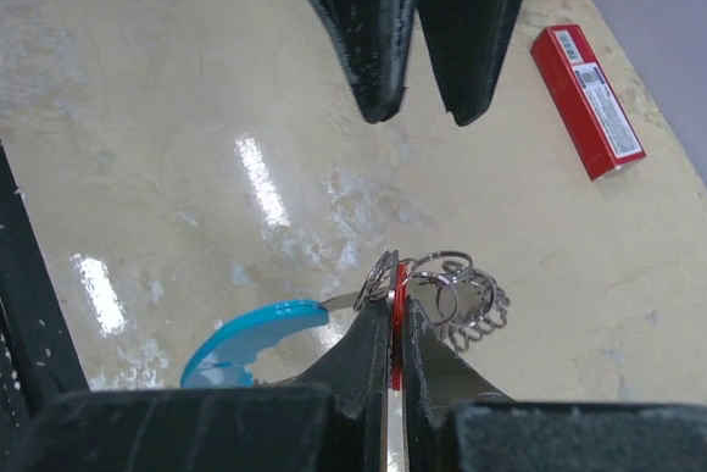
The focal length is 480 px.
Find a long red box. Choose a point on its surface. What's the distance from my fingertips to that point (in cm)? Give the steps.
Where the fingertips would meet: at (395, 306), depth ≈ 14.9 cm
Long red box: at (591, 112), depth ≈ 53.8 cm
Forward = object depth - fingertip depth = 53.8 - 14.9 = 38.9 cm
Right of the fingertips ≈ 21.8 cm
Down from the fingertips ≈ -17.1 cm
Distance = √(forward² + right² + down²) = √(38.9² + 21.8² + (-17.1)²) = 47.8 cm
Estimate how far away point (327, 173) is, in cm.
48.2
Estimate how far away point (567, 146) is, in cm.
56.6
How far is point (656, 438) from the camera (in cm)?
3.2
